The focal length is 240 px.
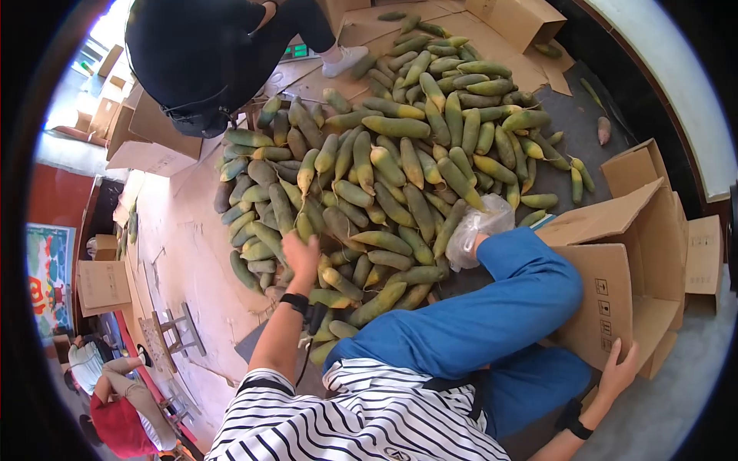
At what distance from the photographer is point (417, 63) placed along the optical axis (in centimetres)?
70.8

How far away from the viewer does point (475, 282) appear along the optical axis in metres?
0.73

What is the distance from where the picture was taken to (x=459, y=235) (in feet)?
2.17

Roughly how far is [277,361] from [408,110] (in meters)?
0.78

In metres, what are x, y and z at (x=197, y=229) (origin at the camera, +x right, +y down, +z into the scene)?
(-0.870, -0.046, 0.833)

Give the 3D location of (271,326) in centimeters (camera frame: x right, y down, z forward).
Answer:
(-18.5, 14.1, 33.4)

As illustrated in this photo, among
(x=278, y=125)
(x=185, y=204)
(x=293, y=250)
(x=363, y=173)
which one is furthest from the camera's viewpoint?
(x=185, y=204)

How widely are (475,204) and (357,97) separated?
1.997 feet

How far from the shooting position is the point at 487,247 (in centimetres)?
51.7

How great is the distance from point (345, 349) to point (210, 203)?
900 mm

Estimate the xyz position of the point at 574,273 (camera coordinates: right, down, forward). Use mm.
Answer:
(313, 57, 297)

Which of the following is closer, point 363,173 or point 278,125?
point 363,173

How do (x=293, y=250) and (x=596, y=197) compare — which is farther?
(x=596, y=197)

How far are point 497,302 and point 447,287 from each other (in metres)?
0.45

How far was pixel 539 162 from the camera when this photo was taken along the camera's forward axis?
73.8cm

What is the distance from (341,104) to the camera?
77.7cm

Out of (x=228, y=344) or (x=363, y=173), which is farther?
(x=228, y=344)

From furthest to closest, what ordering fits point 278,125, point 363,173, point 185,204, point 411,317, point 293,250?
1. point 185,204
2. point 278,125
3. point 363,173
4. point 293,250
5. point 411,317

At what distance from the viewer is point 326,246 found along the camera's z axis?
0.77m

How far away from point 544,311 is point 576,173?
31.53 inches

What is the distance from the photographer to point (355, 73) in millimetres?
790

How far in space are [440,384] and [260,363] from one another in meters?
0.28

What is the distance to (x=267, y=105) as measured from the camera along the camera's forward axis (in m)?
0.71
